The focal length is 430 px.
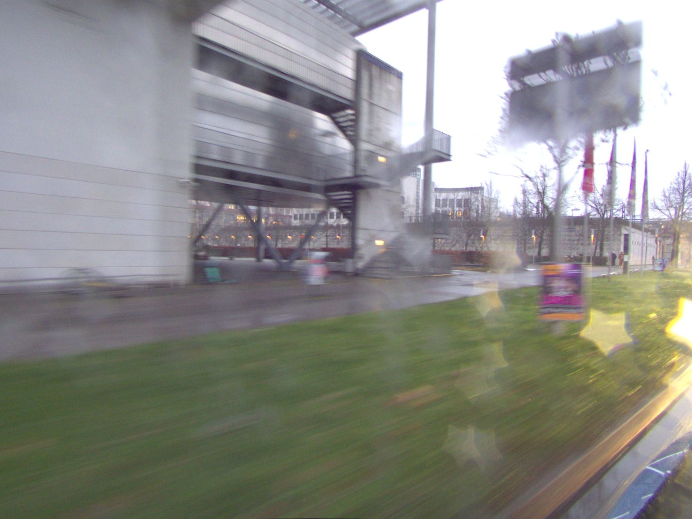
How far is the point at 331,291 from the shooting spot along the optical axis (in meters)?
13.2

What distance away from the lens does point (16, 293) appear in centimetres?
1024

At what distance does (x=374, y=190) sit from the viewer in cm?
2161

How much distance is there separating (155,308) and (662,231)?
159 ft

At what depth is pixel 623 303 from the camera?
1127 cm

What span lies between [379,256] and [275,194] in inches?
254

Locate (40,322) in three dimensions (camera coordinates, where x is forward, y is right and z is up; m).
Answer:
(7.14, -5.33, -1.06)

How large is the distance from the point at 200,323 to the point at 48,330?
2.36 meters

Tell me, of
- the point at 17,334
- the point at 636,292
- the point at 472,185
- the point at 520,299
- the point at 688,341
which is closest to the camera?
the point at 17,334

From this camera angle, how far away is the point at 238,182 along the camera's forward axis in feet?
65.4

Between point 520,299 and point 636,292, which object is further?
point 636,292

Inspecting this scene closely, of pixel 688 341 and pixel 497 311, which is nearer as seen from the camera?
pixel 688 341

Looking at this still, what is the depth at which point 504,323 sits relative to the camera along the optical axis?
7.61 meters

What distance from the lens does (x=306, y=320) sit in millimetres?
7786

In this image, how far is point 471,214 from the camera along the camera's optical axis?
197 ft

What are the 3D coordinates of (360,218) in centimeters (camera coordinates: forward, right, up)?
(2079, 65, 190)

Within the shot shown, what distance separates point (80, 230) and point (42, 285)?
170 centimetres

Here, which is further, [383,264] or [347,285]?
[383,264]

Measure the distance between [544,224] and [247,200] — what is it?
55.2 meters

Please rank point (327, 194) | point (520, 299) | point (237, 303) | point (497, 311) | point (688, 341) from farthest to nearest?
point (327, 194) → point (520, 299) → point (237, 303) → point (497, 311) → point (688, 341)

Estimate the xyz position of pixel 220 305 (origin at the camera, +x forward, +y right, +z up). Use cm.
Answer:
(973, -289, -103)

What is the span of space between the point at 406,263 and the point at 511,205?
39.3 metres

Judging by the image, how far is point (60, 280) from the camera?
1091 cm
